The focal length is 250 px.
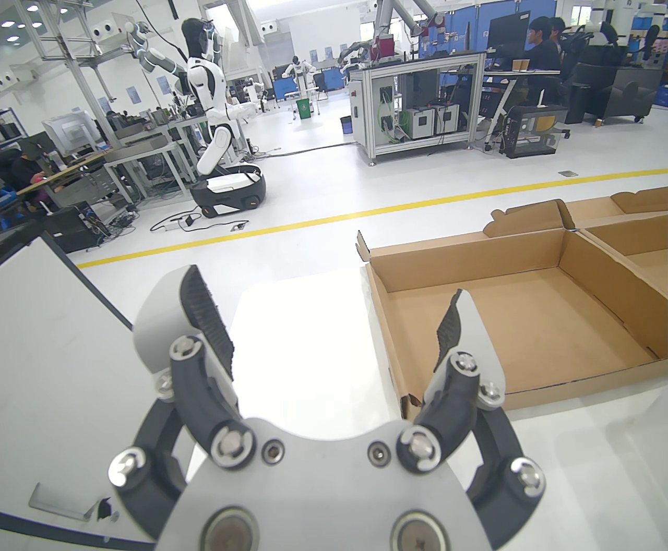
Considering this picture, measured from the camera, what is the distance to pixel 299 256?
175.0 centimetres

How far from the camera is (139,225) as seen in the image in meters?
2.72

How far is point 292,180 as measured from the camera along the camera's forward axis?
2.88m

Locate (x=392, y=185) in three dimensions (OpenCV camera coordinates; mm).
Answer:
(635, -886, 2346)

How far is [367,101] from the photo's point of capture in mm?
2476

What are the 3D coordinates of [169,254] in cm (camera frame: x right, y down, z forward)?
(-133.0, -20.7, 208.9)

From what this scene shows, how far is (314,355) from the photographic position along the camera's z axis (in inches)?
14.06

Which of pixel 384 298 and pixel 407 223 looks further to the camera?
pixel 407 223

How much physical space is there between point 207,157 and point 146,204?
161.6cm

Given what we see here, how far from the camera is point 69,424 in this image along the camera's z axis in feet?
1.19

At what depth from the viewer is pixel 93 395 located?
417 mm

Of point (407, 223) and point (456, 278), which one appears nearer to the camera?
point (456, 278)

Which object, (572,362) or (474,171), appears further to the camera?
(474,171)

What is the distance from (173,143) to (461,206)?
318.2cm

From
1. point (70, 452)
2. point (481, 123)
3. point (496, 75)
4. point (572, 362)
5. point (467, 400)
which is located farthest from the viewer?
point (481, 123)

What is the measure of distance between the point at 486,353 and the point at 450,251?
0.34 meters

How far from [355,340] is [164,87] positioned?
5.63 m

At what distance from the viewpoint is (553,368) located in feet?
0.89

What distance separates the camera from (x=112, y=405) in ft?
1.47

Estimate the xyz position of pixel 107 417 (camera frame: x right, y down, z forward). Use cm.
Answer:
(-40.4, 25.6, 43.3)

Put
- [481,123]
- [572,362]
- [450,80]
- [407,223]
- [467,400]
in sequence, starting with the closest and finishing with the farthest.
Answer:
1. [467,400]
2. [572,362]
3. [407,223]
4. [481,123]
5. [450,80]

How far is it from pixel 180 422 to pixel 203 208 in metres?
2.72

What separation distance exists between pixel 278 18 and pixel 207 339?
6.85 meters
